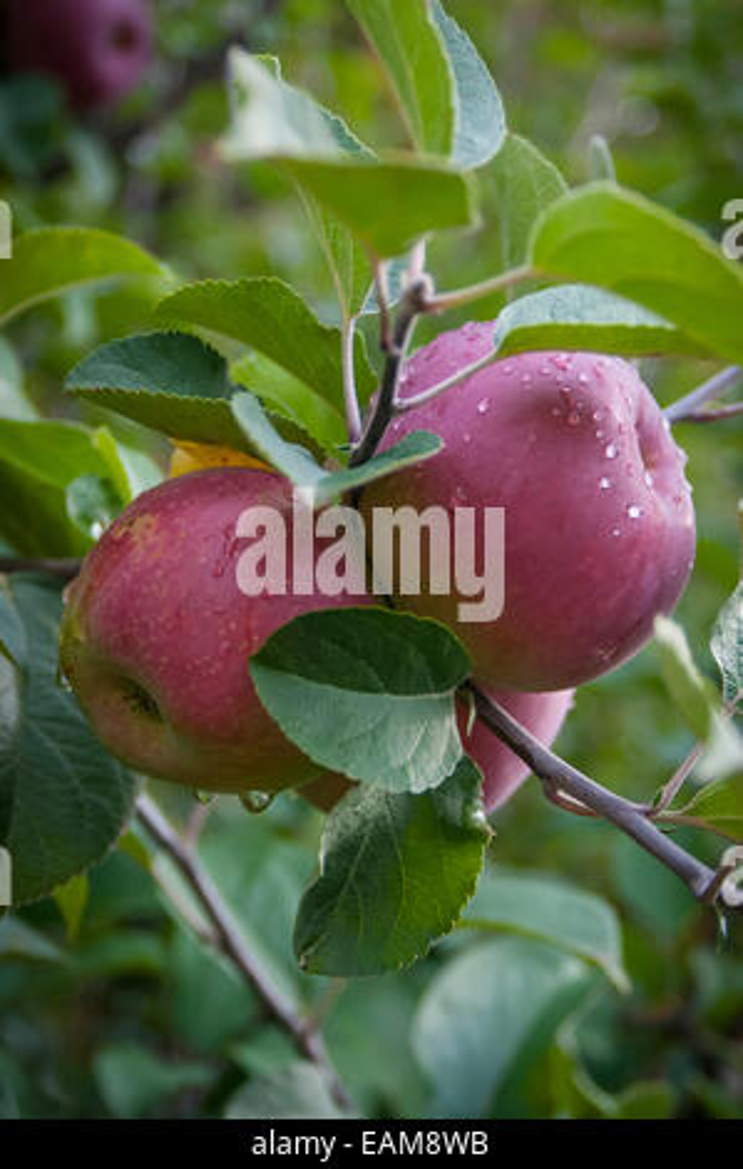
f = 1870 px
Kindly provide the distance between the ripe apple at 552,503 and the small leaf at 391,876. Answer in centimetres. -> 8.7
What's the distance to the ripe apple at 552,503 from the camera position, in centimetres? -> 38.2
What distance is there between the surface at 68,772 and the large green leaf at 341,167, in centimetres? -> 18.7
Which sits closer to the camera, the large green leaf at 341,167 or the surface at 68,772, in this frame? -> large green leaf at 341,167
Report the depth value at the surface at 649,232. Answer in centimetres. -> 33.0
If you stretched a string from the surface at 202,540 straight to the surface at 53,257, how long would it be, in centimetres? -> 12.6
Is it the case that the surface at 202,540 lies farther from the camera than the surface at 53,257? (yes/no) -> no
